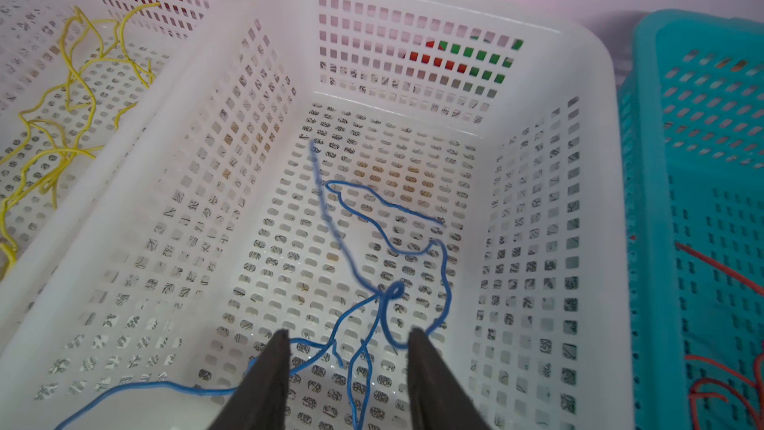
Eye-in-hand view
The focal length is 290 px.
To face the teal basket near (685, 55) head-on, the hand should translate 25 cm to the right and 7 cm up.
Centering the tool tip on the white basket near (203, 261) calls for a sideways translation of 11 cm to the left.
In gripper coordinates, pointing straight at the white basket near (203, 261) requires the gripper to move down.
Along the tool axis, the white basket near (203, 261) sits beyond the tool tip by 11 cm.
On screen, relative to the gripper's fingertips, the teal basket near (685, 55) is higher.
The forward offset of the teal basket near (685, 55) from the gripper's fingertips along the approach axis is 17 cm.
